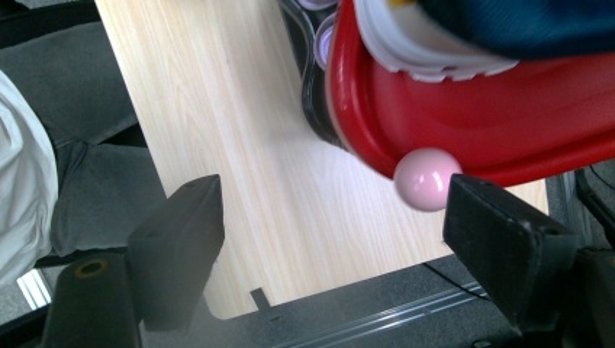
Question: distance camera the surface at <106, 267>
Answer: 63 millimeters

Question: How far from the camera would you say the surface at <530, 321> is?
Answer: 68 millimeters

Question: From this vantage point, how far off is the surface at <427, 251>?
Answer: 534 millimeters

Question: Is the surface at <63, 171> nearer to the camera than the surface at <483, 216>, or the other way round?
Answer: the surface at <483, 216>

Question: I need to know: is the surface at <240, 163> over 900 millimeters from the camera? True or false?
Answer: false

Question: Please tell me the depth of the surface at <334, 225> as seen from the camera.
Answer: 514 millimeters

